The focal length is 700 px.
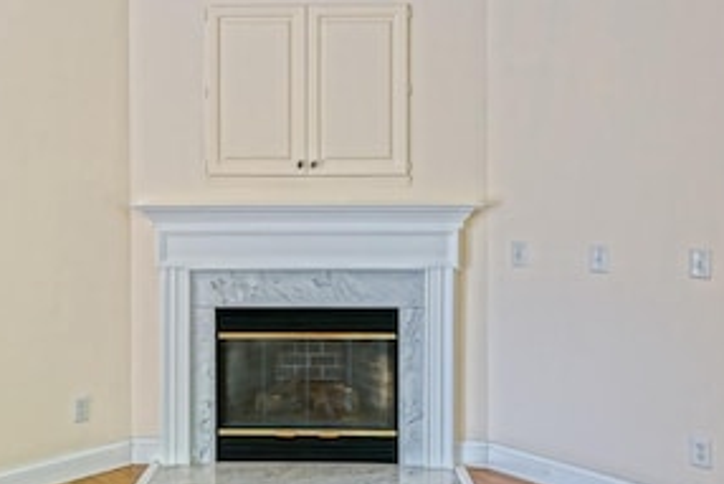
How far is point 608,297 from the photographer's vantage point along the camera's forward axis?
322cm

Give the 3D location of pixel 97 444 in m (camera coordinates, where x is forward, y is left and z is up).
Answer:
(3.44, 1.33, -1.01)

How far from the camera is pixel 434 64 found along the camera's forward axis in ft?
11.6

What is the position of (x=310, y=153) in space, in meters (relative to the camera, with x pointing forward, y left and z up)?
(3.52, 0.28, 0.45)

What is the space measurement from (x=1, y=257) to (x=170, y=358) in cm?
95

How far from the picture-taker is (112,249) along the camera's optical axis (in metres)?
3.46

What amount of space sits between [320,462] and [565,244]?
162 cm

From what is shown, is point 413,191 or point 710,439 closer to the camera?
point 710,439

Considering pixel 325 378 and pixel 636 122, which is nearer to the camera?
pixel 636 122

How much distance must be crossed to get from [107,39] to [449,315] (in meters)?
2.20

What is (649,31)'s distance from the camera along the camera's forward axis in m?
3.04

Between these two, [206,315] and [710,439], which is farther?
[206,315]

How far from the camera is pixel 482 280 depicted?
363 cm

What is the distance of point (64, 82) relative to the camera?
3.24 m

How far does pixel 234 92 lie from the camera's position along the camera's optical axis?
3477 mm

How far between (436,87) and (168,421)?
2.17m

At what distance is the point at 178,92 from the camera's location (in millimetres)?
3476

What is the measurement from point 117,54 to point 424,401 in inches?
92.0

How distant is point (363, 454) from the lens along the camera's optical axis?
361 cm

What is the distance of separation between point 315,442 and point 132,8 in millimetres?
2403

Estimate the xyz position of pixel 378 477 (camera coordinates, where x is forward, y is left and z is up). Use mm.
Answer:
(3435, -64, -1129)
